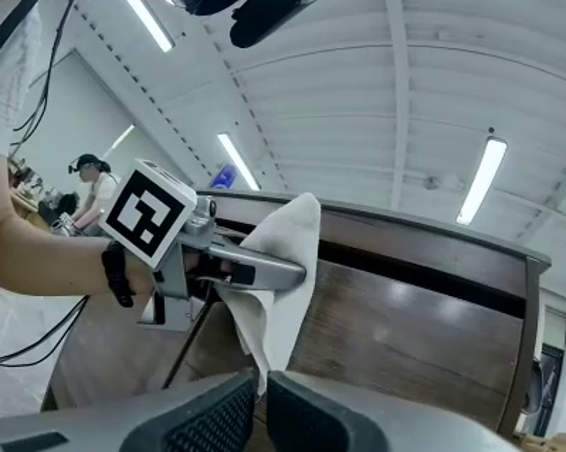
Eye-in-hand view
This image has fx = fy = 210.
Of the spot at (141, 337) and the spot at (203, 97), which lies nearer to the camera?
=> the spot at (141, 337)
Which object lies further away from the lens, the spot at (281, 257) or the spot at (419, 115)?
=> the spot at (419, 115)
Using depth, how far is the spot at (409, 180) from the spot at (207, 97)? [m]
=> 3.02 meters
